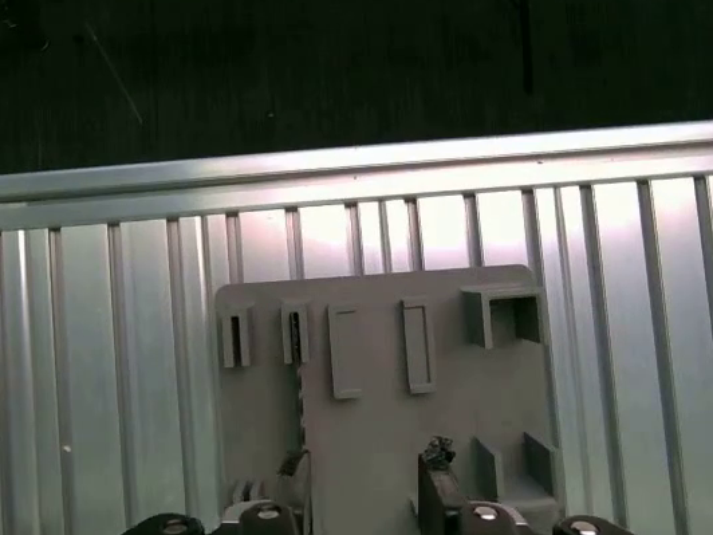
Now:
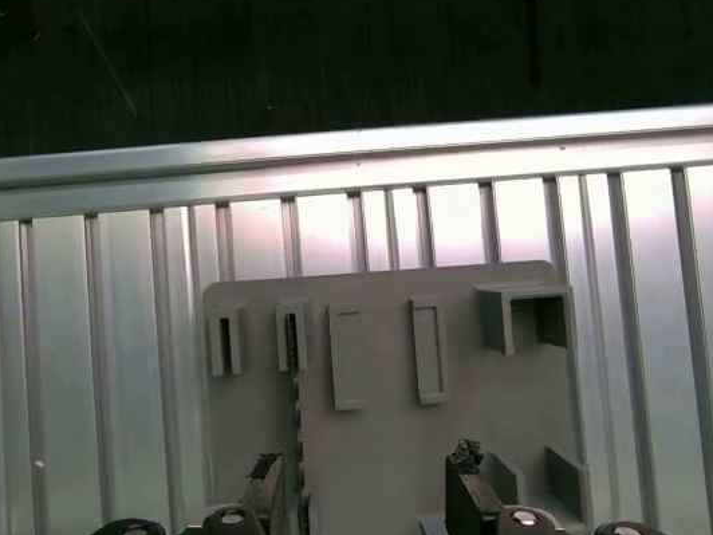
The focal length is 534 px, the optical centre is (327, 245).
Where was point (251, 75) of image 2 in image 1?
[253, 84]
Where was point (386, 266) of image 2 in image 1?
[380, 269]
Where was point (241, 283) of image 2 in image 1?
[250, 285]
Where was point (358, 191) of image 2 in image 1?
[355, 202]
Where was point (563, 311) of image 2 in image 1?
[537, 310]
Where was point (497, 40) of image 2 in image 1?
[492, 50]
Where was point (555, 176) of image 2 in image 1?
[532, 188]
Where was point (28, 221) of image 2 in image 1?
[57, 229]
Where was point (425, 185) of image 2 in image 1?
[415, 197]
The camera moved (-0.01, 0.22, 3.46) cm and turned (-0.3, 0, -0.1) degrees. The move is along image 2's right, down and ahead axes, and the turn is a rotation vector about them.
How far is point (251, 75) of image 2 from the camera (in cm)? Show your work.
Match in image 1: (253, 84)
Lens distortion: small
With the camera's turn undone = (253, 84) rotated by (0.3, 0, 0.1) degrees = (253, 81)
Shift in y = 81 − 75 = 6 px, too small to triangulate
Depth ≈ 113.4 cm
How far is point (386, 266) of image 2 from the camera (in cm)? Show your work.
Match in image 1: (380, 269)
Lens distortion: small
With the camera's turn undone = (380, 269) rotated by (0.3, 0, 0.1) degrees = (380, 266)
Shift in x = 380 − 386 = -6 px, too small to triangulate
Depth ≈ 31.7 cm
